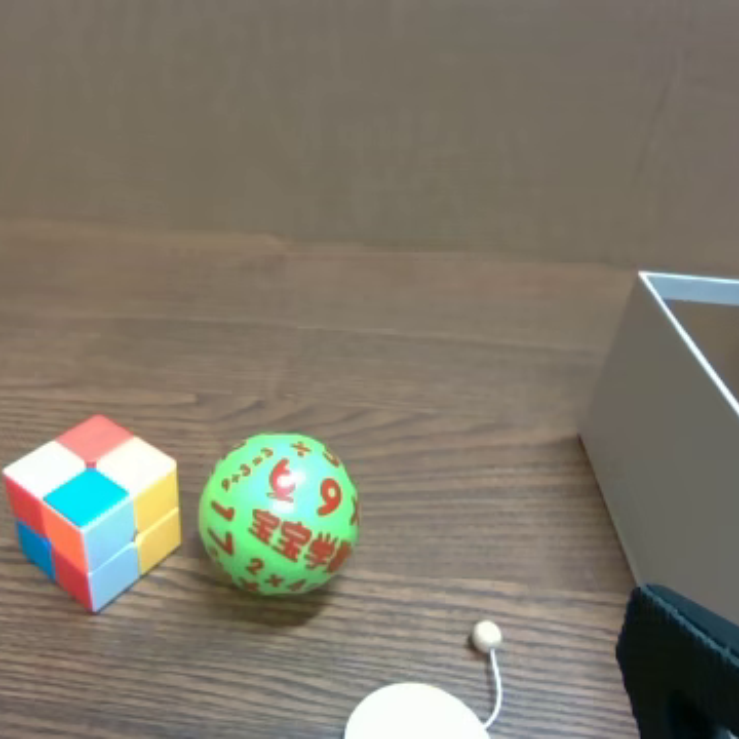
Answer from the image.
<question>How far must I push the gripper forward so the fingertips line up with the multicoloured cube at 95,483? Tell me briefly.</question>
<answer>Looks like 5.7 inches.</answer>
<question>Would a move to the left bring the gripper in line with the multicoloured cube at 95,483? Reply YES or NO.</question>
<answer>YES</answer>
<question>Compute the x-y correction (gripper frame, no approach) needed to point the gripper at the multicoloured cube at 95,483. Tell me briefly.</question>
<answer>Shift 3.1 inches to the left and 3.2 inches down.</answer>
